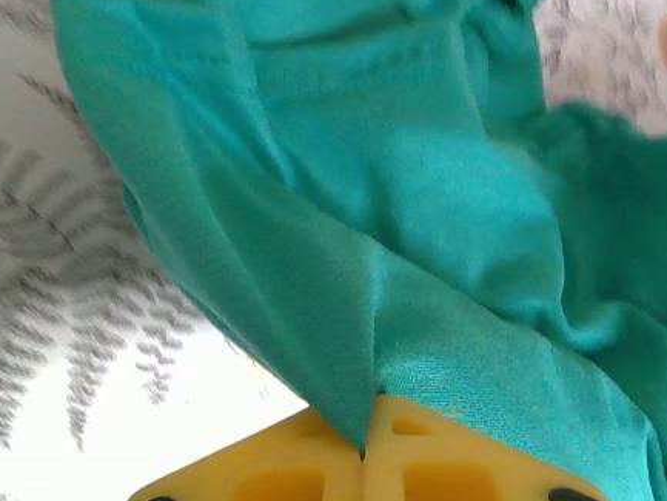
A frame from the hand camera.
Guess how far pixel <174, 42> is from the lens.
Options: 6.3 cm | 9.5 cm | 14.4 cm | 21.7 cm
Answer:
14.4 cm
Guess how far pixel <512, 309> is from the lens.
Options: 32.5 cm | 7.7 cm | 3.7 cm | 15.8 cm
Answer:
15.8 cm
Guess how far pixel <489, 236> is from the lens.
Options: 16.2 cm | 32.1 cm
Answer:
16.2 cm
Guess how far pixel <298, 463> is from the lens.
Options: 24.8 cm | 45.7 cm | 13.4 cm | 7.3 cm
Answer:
7.3 cm
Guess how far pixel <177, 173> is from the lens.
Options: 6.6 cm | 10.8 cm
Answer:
10.8 cm
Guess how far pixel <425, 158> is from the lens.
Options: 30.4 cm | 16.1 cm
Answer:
16.1 cm
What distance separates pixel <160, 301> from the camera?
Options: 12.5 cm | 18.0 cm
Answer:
18.0 cm
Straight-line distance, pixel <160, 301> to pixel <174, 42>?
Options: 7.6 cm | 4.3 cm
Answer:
7.6 cm
